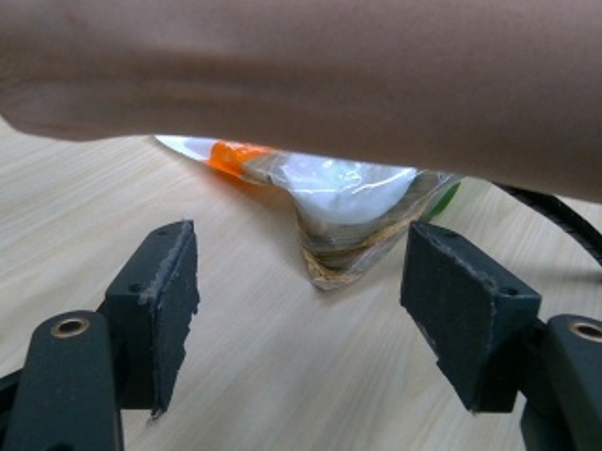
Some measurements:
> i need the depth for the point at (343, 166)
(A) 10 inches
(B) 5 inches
A
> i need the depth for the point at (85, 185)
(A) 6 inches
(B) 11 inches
B
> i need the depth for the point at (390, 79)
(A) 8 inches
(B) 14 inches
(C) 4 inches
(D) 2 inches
C
